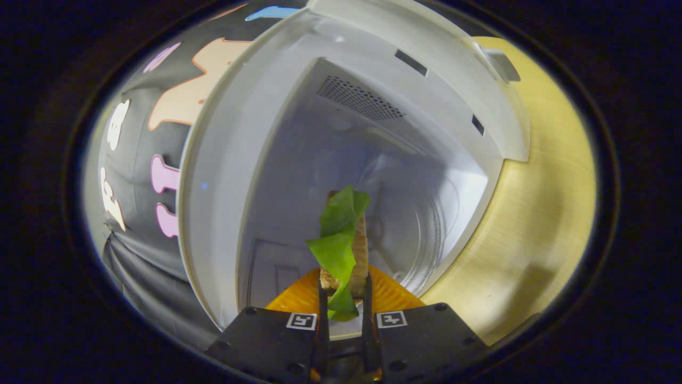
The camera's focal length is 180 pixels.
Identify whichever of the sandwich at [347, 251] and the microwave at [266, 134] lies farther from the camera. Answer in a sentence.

Comparing the sandwich at [347, 251] with the microwave at [266, 134], the object at greater depth is the sandwich.

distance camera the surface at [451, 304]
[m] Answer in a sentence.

The distance from the camera to the surface at [451, 304] is 0.144 metres.

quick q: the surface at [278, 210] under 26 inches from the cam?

yes

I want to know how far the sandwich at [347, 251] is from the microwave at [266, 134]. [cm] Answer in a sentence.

distance from the sandwich at [347, 251] to the microwave at [266, 134] is roughly 8.8 centimetres

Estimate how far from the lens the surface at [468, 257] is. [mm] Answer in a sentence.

Along the camera's viewing axis, the surface at [468, 257] is 159 millimetres out.

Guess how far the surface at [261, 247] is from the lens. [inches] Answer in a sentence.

In camera coordinates, the surface at [261, 247] has a depth of 11.7 inches.

